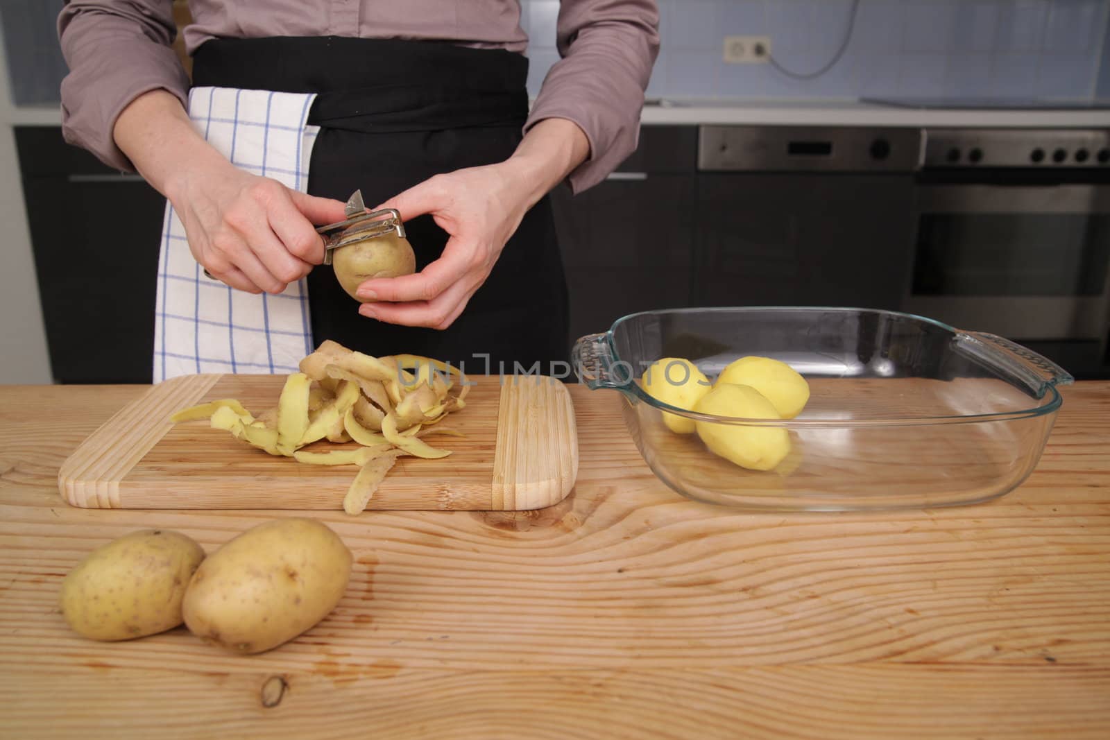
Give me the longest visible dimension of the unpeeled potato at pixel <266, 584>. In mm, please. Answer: ~93 millimeters.
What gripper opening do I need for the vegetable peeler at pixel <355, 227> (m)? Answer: ~0.034 meters.
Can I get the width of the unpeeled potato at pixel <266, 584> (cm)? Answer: ~6.0 centimeters.
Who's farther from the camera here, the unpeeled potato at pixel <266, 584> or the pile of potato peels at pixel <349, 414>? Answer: The pile of potato peels.
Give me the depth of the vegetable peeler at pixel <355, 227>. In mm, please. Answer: ~815 millimeters.
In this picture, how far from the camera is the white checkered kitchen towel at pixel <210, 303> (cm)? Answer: ~104.8 centimeters.
